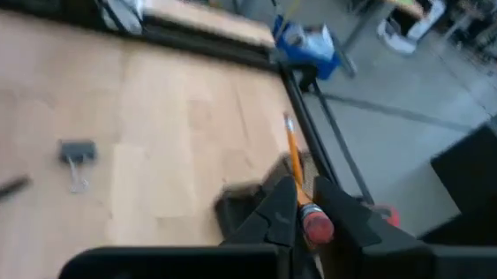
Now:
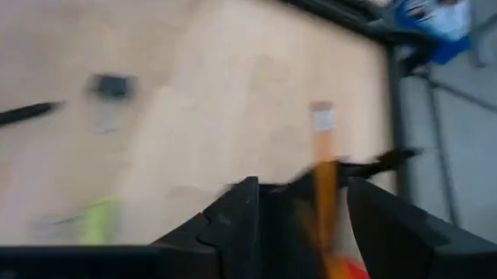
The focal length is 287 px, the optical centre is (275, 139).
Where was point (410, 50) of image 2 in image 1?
[300, 74]
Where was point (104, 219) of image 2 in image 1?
hidden
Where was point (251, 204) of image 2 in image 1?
on the gripper
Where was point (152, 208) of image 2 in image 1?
[144, 243]
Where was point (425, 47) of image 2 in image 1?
[312, 70]
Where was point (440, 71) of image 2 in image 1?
[325, 85]
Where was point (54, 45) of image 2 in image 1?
[1, 128]
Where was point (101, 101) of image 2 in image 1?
[69, 166]
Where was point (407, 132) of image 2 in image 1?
[317, 135]
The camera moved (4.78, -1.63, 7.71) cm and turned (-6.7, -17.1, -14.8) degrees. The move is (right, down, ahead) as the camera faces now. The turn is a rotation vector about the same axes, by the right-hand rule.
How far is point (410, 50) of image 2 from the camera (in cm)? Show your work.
Same point in image 1: (300, 74)
Lens distortion: small
Corrected for the turn = (300, 74) rotated by (6.7, 17.1, 14.8) degrees = (416, 52)
Shift in x = 416 - 410 = 6 px, too small to triangulate
Estimated depth ≈ 46.8 cm
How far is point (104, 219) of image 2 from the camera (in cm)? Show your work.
Same point in image 1: hidden, so can't triangulate
Estimated depth ≈ 21.5 cm
